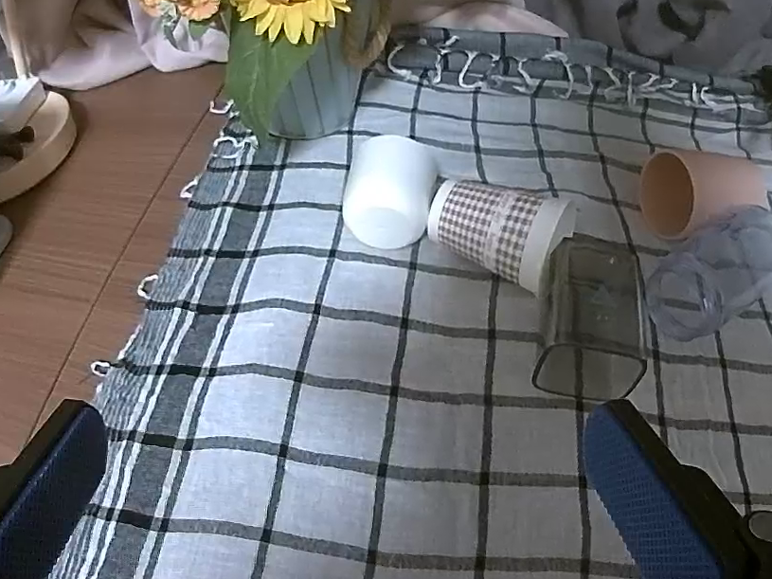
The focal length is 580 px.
To grasp the white cup seen at 390,183, the gripper must open about 2.4 inches.
Width-wise, the checked paper cup seen at 506,230 comes in at 2.2 inches.
The checked paper cup seen at 506,230 appears at a camera distance of 14.7 inches.
